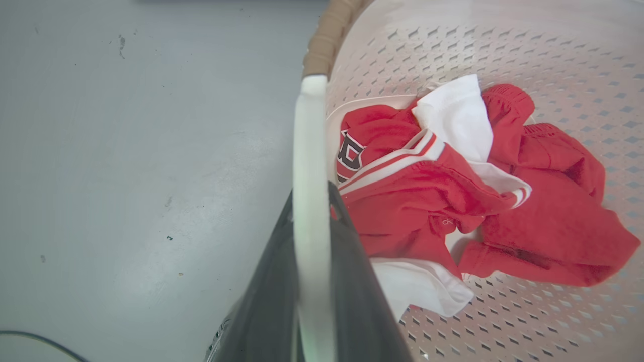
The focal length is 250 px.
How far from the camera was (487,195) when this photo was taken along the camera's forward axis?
200mm

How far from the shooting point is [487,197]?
200 millimetres

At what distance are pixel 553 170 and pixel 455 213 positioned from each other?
0.114 metres

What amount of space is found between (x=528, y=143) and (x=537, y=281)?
5.34 inches

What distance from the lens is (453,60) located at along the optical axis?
0.212 metres

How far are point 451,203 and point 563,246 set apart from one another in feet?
0.404

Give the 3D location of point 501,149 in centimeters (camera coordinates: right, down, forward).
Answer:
(17.3, -2.5, 23.1)

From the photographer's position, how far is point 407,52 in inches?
7.64

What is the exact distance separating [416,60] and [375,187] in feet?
0.374

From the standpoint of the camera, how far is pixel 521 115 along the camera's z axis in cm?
23.4

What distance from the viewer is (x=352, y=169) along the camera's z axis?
0.239 m

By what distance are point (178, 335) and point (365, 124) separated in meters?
0.334

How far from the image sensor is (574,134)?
0.778ft

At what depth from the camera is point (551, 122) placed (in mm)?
249

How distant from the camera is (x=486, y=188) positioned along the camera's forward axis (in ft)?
0.661

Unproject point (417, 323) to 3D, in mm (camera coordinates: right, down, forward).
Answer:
(88, 135, 220)

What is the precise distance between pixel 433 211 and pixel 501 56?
14.8 cm

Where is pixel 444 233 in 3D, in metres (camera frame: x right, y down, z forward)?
(0.116, 0.056, 0.231)
